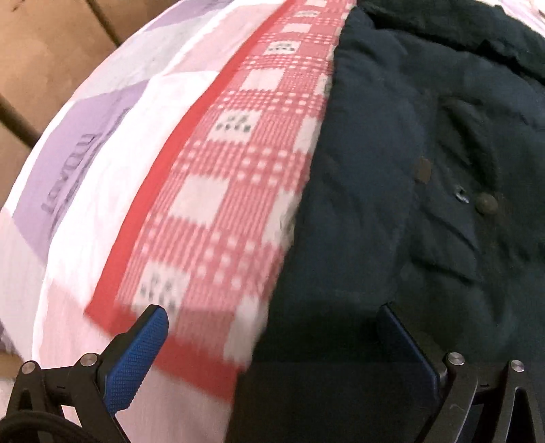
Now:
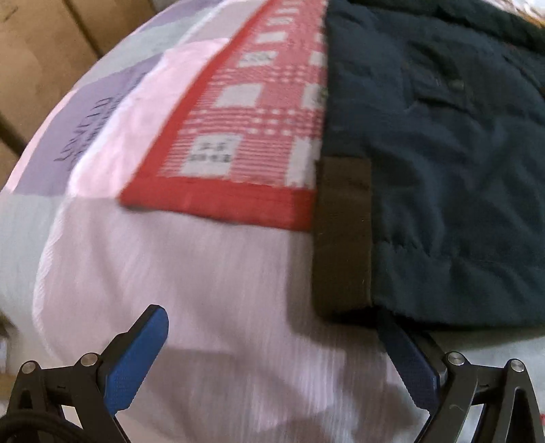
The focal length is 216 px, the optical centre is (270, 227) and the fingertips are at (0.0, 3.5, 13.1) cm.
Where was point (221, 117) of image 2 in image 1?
[174, 235]
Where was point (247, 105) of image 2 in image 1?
[203, 221]
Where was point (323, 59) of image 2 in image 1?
[313, 135]
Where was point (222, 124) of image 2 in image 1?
[173, 248]
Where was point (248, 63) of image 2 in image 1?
[221, 133]
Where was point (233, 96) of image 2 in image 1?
[192, 199]
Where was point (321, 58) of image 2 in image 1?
[312, 132]
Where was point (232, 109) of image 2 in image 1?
[187, 224]
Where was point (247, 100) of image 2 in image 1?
[205, 211]
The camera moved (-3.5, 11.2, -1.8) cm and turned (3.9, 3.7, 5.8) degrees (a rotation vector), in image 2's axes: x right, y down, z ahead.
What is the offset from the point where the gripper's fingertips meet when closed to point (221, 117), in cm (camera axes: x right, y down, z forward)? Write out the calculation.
In image 1: (174, 235)
Lens distortion: too large to triangulate
Depth ≈ 18.2 cm
Right of the camera ≈ -4.7 cm
Down from the camera ≈ -10.5 cm
From the fingertips = (right, down, depth) - fingertips = (-4.7, -10.5, 18.2) - (0.0, 3.5, 13.1) = (-4.7, -14.0, 5.1) cm
Between the fingers? no
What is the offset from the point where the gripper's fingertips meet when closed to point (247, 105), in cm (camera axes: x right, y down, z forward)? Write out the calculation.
In image 1: (203, 221)
Lens distortion: too large to triangulate
Depth ≈ 18.3 cm
Right of the camera ≈ -2.2 cm
Down from the camera ≈ -11.8 cm
From the fingertips = (right, down, depth) - fingertips = (-2.2, -11.8, 18.3) - (0.0, 3.5, 13.1) = (-2.2, -15.3, 5.2) cm
Between the fingers? no
